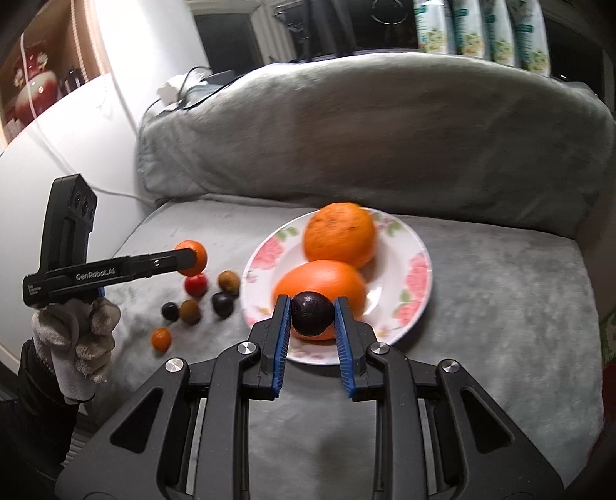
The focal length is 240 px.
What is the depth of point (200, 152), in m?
0.352
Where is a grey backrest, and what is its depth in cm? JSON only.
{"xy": [418, 134], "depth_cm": 21.4}
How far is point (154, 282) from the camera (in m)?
0.308
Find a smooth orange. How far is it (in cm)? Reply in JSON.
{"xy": [332, 278], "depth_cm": 16.5}
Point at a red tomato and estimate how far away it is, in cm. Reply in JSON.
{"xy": [195, 285], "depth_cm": 25.8}
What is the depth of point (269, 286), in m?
0.235
